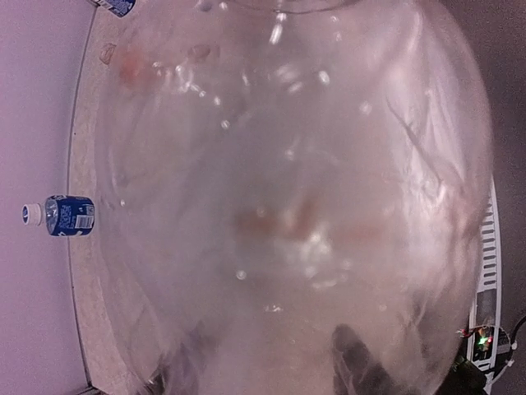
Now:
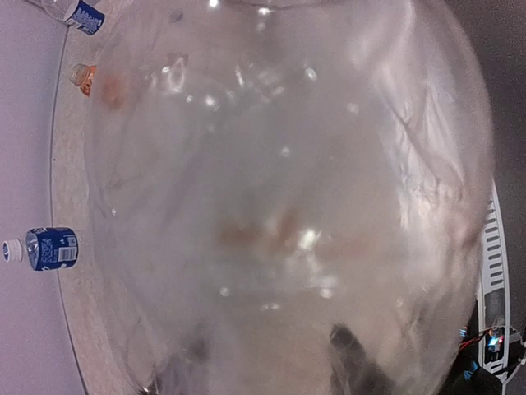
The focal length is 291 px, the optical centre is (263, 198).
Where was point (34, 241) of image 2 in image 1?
[54, 207]
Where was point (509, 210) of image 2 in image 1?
[507, 212]
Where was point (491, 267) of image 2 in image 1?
[485, 267]
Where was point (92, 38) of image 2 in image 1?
[121, 20]
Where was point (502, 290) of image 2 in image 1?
[494, 290]
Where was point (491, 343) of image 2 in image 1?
[480, 342]
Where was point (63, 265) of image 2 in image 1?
[79, 232]
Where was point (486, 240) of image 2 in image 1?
[482, 240]
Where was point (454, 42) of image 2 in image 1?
[468, 52]
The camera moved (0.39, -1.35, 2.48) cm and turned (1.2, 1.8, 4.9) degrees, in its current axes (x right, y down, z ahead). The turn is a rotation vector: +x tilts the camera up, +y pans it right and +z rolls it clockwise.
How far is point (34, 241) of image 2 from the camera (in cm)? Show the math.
In image 1: (54, 207)
Lens distortion: too large to triangulate
Depth ≈ 31.2 cm
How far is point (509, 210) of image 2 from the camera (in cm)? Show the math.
In image 1: (507, 212)
Lens distortion: too large to triangulate
Depth ≈ 26.1 cm
